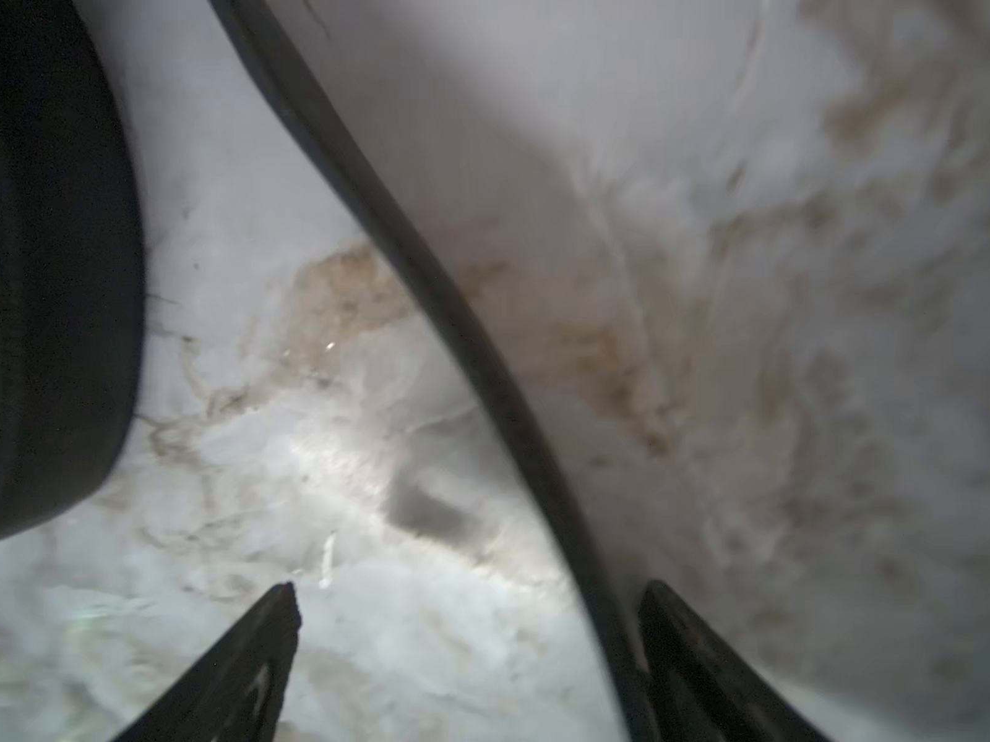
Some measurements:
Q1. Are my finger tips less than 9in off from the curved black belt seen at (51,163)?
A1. Yep

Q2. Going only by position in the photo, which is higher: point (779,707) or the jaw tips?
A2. The jaw tips

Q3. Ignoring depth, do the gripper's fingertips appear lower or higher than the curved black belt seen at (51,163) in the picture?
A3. Lower

